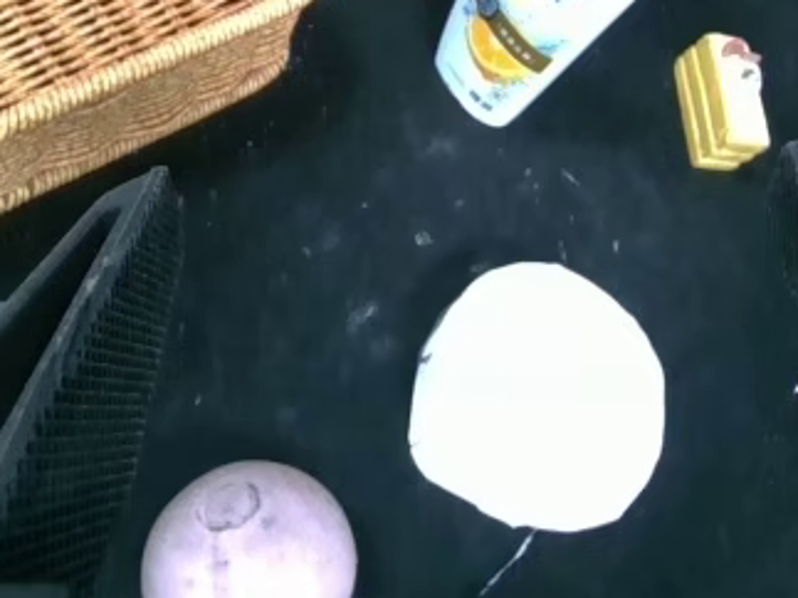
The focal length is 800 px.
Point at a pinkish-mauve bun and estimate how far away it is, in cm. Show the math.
Pixel: (253, 562)
Opposite edges: (144, 557), (354, 557)
Size in the image = 354 − 144 = 210 px
Actual size ≈ 6.6 cm
Distance from the camera = focal length × actual size / size in the image = 800 × 6.6 / 210 = 25.1 cm
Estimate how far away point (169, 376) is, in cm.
30.1
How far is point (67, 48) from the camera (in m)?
0.325
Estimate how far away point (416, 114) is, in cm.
37.9
